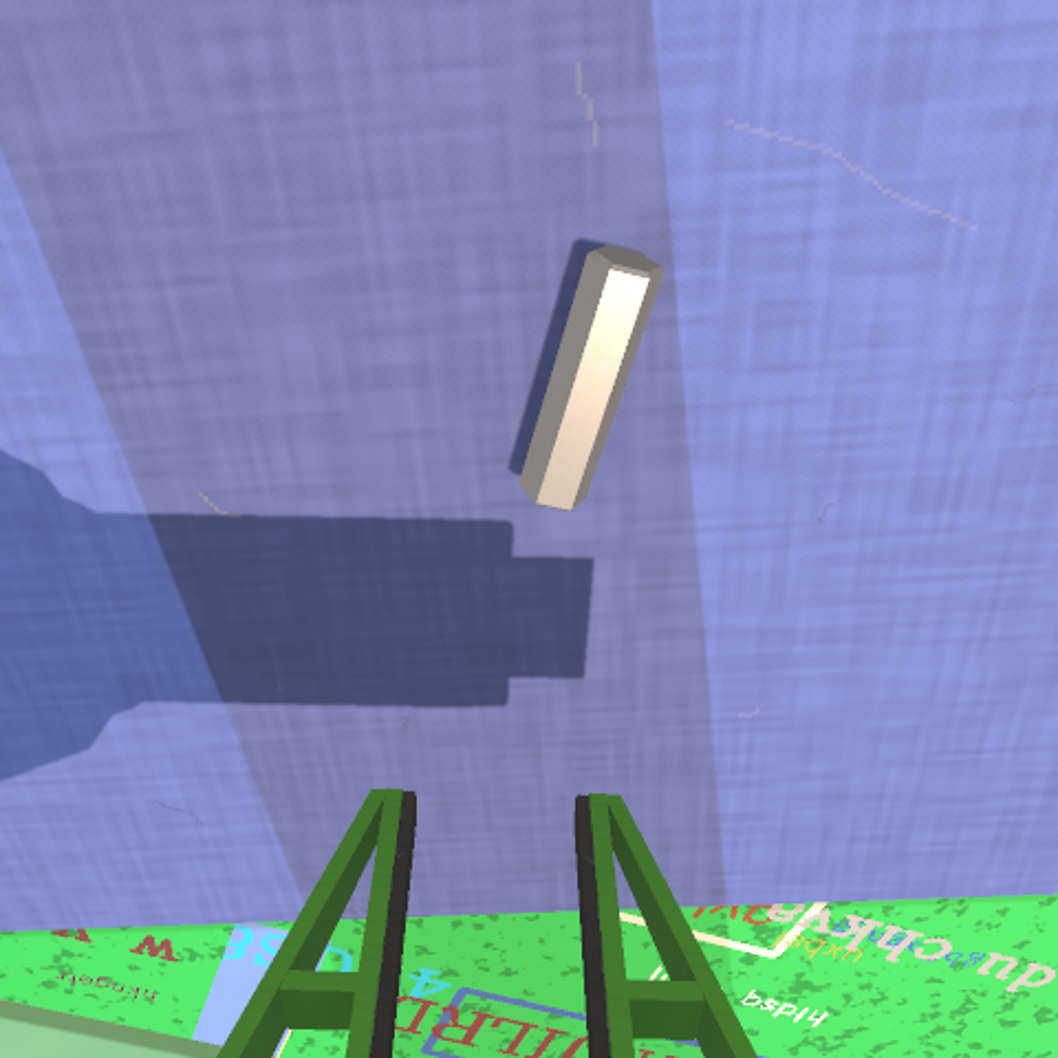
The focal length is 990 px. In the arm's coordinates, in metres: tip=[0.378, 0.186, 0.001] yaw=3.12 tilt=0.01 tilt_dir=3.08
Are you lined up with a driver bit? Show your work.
Driver bit: pixel (589, 375)
Spot straight below the gripper: (498, 613)
Offset right in the image ≈ 0.010 m
Offset up in the image ≈ 0.044 m
Image right, in the arm's axes = (cos(yaw), sin(yaw)) = (cos(3.12), sin(3.12)) = (-1.000, 0.022)
Image up, in the arm's axes = (-sin(yaw), cos(yaw)) = (-0.022, -1.000)
Move = offset right × image right + offset up × image up = 0.010 × (-1.000, 0.022) + 0.044 × (-0.022, -1.000) = (-0.011, -0.044) m
New position = tip + move = (0.378, 0.186) + (-0.011, -0.044) = (0.367, 0.142) m
Distance to move = √((-0.011)² + (-0.044)²) = 0.045 m
Lined up (within 0.02 m)? 0.045 ≥ 0.02, so no
